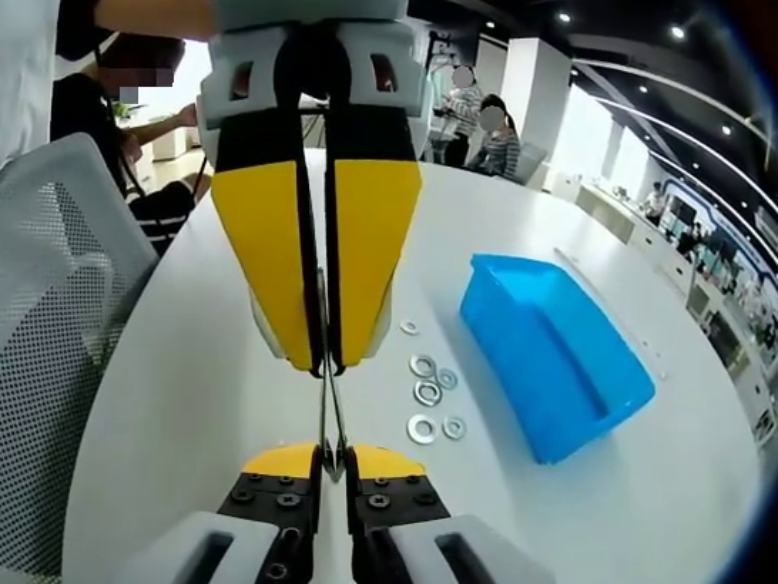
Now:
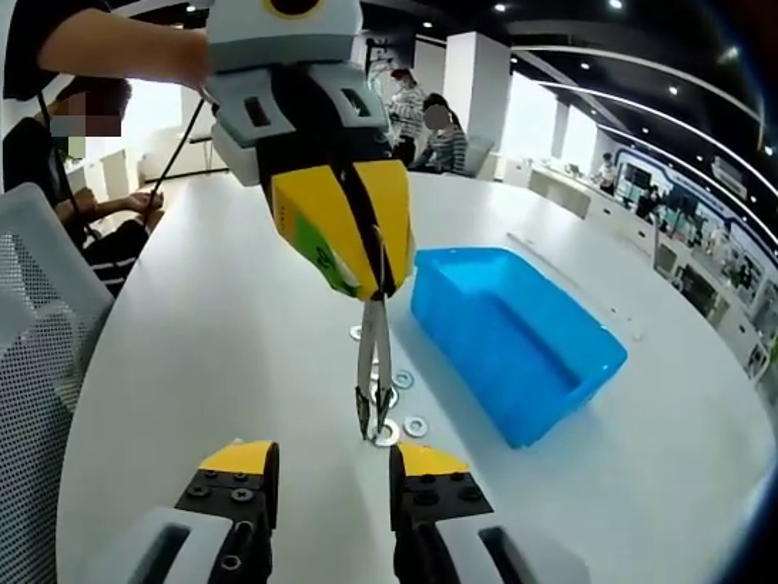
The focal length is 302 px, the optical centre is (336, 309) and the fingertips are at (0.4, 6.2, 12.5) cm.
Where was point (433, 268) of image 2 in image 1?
[488, 273]
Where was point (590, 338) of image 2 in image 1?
[622, 367]
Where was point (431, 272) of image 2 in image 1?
[485, 277]
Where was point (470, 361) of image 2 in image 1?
[511, 371]
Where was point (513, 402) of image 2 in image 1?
[545, 418]
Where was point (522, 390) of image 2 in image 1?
[554, 409]
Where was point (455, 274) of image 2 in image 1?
[508, 282]
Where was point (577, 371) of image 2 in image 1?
[606, 398]
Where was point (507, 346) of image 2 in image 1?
[546, 362]
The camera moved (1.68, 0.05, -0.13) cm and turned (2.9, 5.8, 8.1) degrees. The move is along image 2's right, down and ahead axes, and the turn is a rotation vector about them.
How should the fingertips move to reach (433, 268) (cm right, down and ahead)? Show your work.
Match in image 1: (488, 273)
Lens distortion: too large to triangulate
Depth by eye ≈ 21.1 cm
Right of the camera ≈ 7.1 cm
Down from the camera ≈ -3.0 cm
Offset = (right, down, depth) - fingertips = (7.1, -3.0, 21.1) - (0.4, 6.2, 12.5) = (6.7, -9.2, 8.6) cm
Between the fingers? no
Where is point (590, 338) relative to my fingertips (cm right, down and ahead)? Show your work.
Match in image 1: (622, 367)
Lens distortion: too large to triangulate
Depth by eye ≈ 18.0 cm
Right of the camera ≈ 20.7 cm
Down from the camera ≈ 2.3 cm
Offset = (right, down, depth) - fingertips = (20.7, 2.3, 18.0) - (0.4, 6.2, 12.5) = (20.3, -3.9, 5.5) cm
Between the fingers? no
